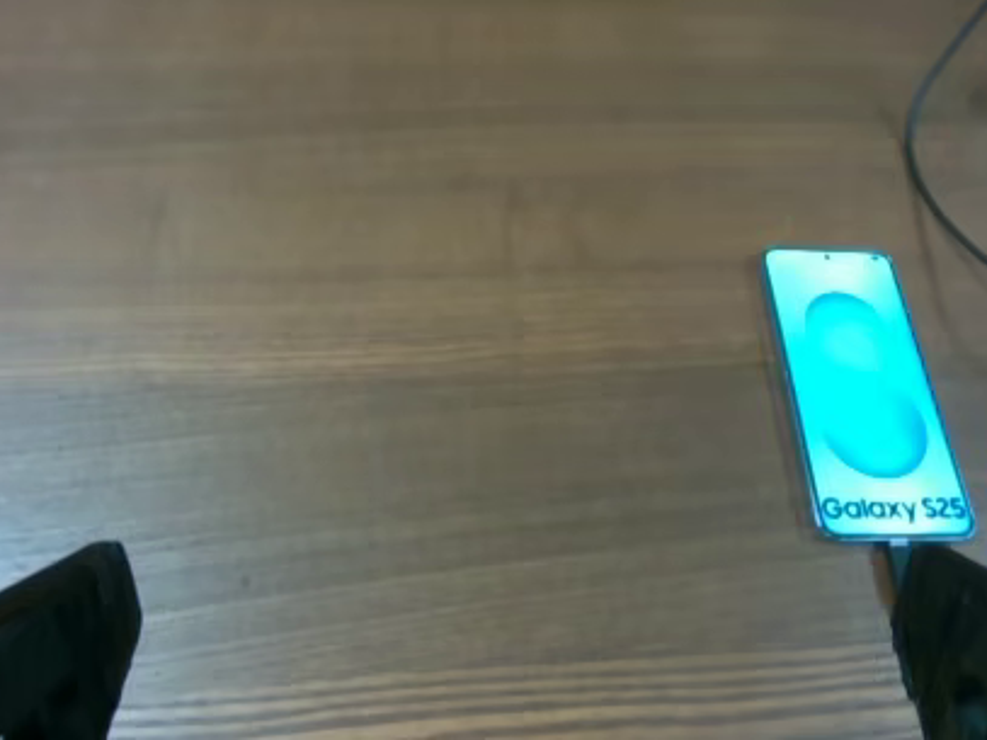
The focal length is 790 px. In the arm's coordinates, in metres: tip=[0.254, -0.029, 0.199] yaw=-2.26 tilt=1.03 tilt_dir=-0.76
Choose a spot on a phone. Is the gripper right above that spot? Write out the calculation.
Phone: pixel (881, 471)
Where the gripper would land: (448, 727)
Gap right in the image ~ 0.182 m
Gap up in the image ~ 0.100 m
Image right, in the arm's axes = (cos(yaw), sin(yaw)) = (cos(-2.26), sin(-2.26)) = (-0.636, -0.772)
Image up, in the arm's axes = (-sin(yaw), cos(yaw)) = (0.772, -0.636)
Move = gap right * image right + gap up * image up = 0.182 * (-0.636, -0.772) + 0.100 * (0.772, -0.636) = (-0.039, -0.204) m
Target = tip + move = (0.254, -0.029) + (-0.039, -0.204) = (0.215, -0.233) m
Length of the move = sqrt((-0.039)**2 + (-0.204)**2) = 0.208 m
Lined up (within 0.02 m)? 0.208 >= 0.02, so no
